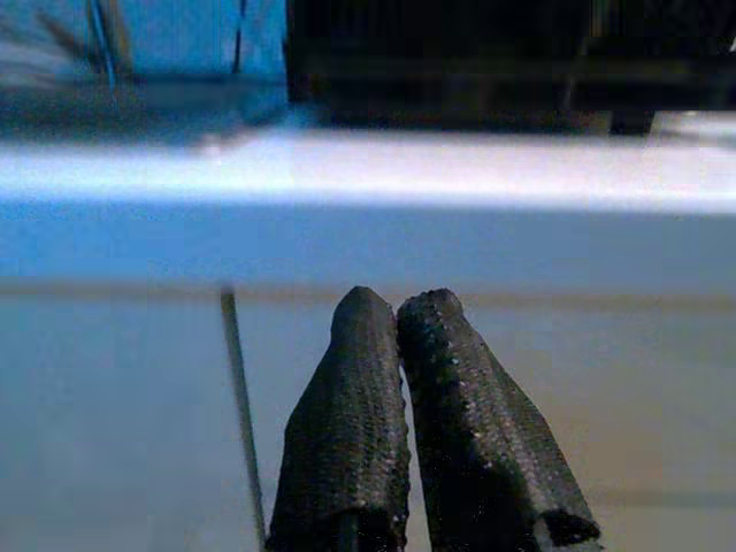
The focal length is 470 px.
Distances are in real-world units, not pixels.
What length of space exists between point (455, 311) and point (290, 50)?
23.6cm

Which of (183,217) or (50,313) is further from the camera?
(50,313)

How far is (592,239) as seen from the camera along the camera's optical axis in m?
0.166

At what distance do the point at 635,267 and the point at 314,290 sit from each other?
122mm

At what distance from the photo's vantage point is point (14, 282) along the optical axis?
179 millimetres

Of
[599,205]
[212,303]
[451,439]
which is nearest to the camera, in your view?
[451,439]

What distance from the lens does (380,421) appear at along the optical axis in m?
0.062

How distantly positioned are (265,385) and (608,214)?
159 mm

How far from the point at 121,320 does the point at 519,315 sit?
0.163m

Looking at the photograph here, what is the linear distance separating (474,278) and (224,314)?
102 millimetres

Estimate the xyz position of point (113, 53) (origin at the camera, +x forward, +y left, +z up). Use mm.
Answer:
(624, 345, 296)

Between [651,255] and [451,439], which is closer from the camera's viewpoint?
[451,439]

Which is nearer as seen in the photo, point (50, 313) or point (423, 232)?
point (423, 232)

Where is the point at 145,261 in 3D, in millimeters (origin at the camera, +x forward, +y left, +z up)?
(173, 83, 4)

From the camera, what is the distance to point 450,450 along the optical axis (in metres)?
0.064

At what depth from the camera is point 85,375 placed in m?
0.208

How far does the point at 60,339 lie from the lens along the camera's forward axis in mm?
196

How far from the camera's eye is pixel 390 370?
71 millimetres

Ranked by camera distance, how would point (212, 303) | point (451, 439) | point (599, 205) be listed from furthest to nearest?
point (212, 303) → point (599, 205) → point (451, 439)

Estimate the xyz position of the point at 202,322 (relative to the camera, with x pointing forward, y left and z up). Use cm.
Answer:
(19.3, 6.9, -2.2)

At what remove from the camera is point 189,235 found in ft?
0.542

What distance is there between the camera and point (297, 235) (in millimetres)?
166
